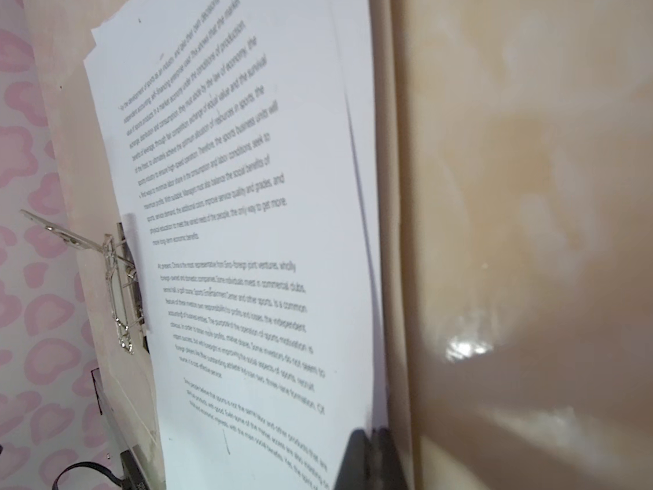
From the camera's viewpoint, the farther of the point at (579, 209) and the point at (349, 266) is the point at (349, 266).
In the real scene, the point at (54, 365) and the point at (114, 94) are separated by 0.611 metres, point to point.
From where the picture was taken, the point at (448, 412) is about 0.091 metres away.
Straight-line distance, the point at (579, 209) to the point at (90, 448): 0.896 metres.
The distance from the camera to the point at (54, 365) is 0.696 metres.
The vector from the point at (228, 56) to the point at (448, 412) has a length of 0.119 metres.
